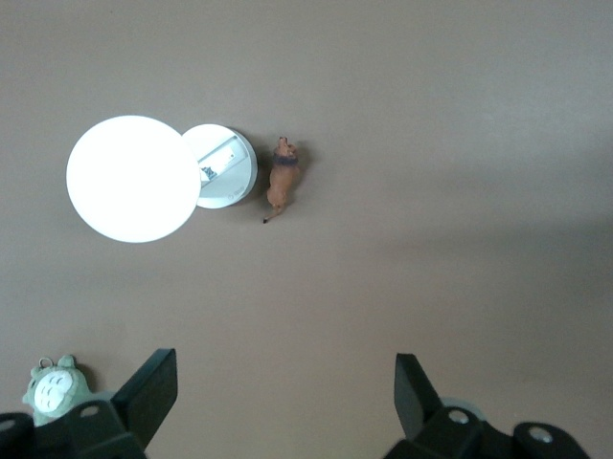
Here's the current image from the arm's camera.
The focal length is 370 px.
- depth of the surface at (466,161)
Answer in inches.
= 20.5
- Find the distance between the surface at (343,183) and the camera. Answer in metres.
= 0.542
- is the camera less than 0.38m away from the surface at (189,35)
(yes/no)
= No.
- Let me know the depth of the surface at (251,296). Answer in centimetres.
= 58.8
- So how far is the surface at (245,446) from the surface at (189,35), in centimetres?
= 66.5
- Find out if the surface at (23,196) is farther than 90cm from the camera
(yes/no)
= No.
